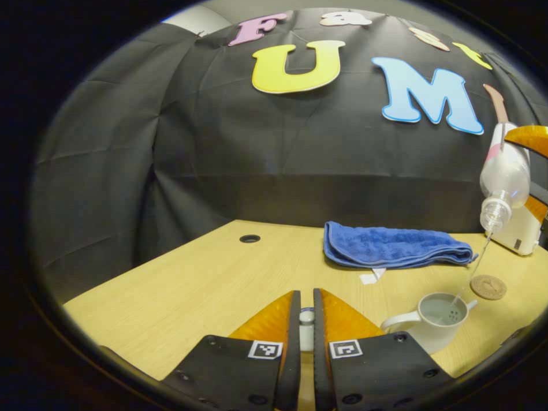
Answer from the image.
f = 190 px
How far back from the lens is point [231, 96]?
about 56.1 centimeters
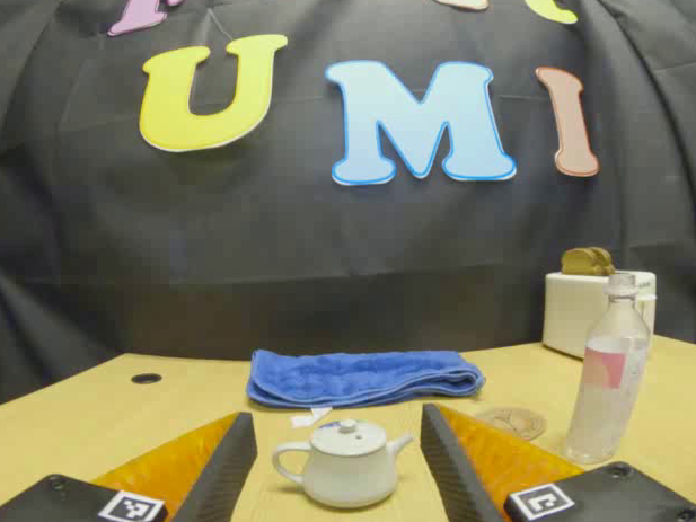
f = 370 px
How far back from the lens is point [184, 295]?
about 68.8 centimeters
